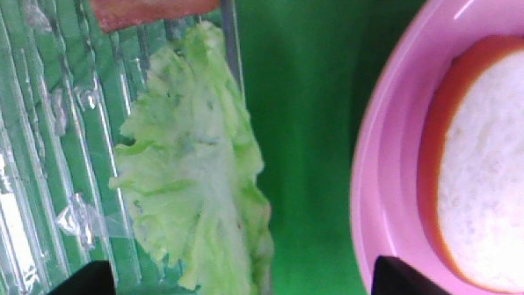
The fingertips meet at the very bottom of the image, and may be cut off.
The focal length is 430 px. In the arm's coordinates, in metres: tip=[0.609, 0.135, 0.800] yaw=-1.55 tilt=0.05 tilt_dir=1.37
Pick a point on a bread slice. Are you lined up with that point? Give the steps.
Bread slice: pixel (469, 183)
Where the gripper would land: (240, 289)
Error right in the picture ≈ 0.078 m
Error up in the picture ≈ 0.017 m
Picture right, in the arm's axes = (cos(yaw), sin(yaw)) = (cos(-1.55), sin(-1.55)) = (0.021, -1.000)
Picture up, in the arm's axes = (-sin(yaw), cos(yaw)) = (1.000, 0.021)
Move = error right * picture right + error up * picture up = 0.078 * (0.021, -1.000) + 0.017 * (1.000, 0.021) = (0.019, -0.078) m
Goal = tip + move = (0.609, 0.135) + (0.019, -0.078) = (0.628, 0.057) m
Distance to move = sqrt(0.019^2 + (-0.078)^2) = 0.080 m
Lined up (within 0.02 m)? 0.080 >= 0.02, so no
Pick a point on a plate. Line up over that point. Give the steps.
Plate: pixel (462, 13)
Where the gripper would land: (240, 289)
Error right in the picture ≈ 0.071 m
Error up in the picture ≈ 0.073 m
Picture right, in the arm's axes = (cos(yaw), sin(yaw)) = (cos(-1.55), sin(-1.55)) = (0.021, -1.000)
Picture up, in the arm's axes = (-sin(yaw), cos(yaw)) = (1.000, 0.021)
Move = error right * picture right + error up * picture up = 0.071 * (0.021, -1.000) + 0.073 * (1.000, 0.021) = (0.074, -0.069) m
Goal = tip + move = (0.609, 0.135) + (0.074, -0.069) = (0.683, 0.066) m
Distance to move = sqrt(0.074^2 + (-0.069)^2) = 0.101 m
Lined up to begin with (within 0.02 m)? 0.101 >= 0.02, so no
